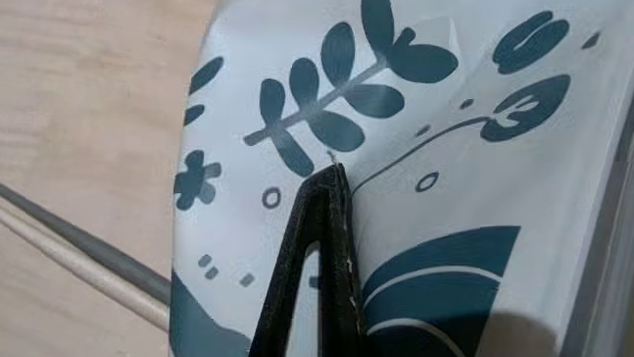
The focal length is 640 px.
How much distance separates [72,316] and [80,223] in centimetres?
4.6

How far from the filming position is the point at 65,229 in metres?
0.302

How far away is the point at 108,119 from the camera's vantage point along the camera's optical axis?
13.12 inches

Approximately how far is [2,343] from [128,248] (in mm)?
70

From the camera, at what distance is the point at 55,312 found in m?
0.290

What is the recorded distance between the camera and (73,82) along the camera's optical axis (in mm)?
339

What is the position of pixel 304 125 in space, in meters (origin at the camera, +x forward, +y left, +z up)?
(0.131, 0.003, 0.011)

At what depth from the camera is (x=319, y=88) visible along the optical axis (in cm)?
13.3

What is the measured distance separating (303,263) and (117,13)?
0.299 m

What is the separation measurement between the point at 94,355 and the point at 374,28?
0.717 ft

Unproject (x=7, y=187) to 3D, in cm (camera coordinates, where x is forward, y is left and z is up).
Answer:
(31.0, 15.3, -0.5)

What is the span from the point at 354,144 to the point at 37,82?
0.267 metres

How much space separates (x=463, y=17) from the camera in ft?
0.416

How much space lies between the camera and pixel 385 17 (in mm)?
134

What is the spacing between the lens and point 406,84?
0.126m

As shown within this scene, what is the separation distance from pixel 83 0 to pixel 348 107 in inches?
11.17

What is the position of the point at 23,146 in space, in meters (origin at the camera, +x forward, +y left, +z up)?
(0.321, 0.149, 0.016)

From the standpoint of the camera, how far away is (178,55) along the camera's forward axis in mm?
354
